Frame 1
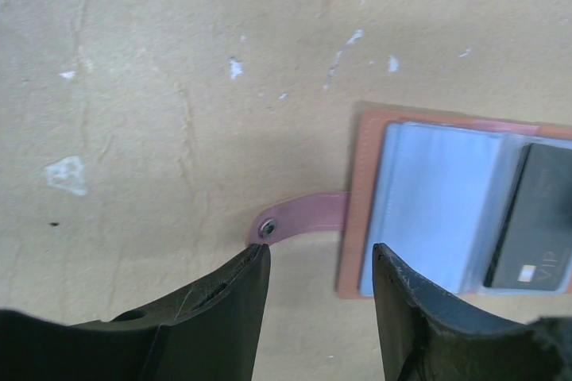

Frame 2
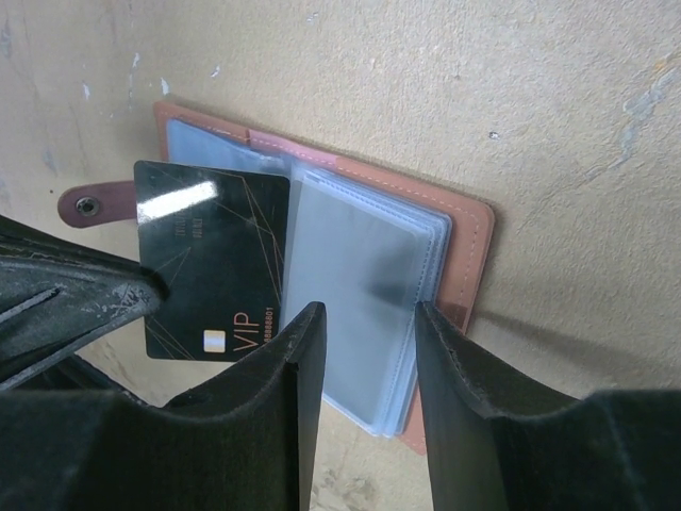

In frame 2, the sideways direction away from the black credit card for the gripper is right.
